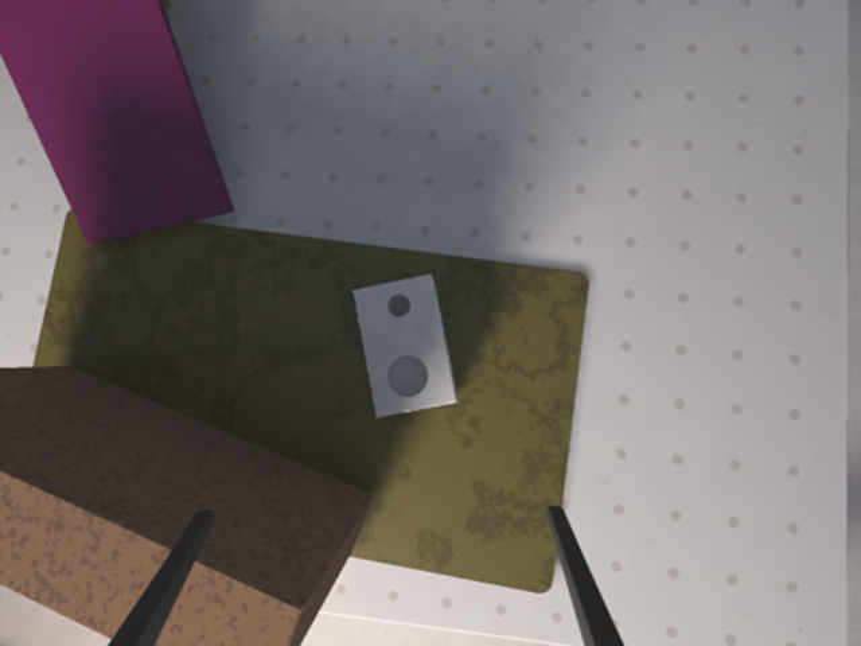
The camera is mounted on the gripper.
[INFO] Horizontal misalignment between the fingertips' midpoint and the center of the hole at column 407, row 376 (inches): 1.4
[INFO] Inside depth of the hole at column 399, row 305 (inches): 0.5
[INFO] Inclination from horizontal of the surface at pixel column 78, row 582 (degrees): 0
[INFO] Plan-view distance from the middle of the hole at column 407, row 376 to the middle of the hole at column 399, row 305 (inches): 1.6
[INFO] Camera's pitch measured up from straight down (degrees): 6
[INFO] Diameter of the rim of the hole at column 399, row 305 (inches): 0.5
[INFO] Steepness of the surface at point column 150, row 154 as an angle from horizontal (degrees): 22
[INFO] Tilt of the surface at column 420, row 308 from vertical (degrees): 90
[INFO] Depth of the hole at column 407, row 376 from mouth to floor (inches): 0.5
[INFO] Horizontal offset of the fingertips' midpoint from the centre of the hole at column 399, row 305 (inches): 3.0
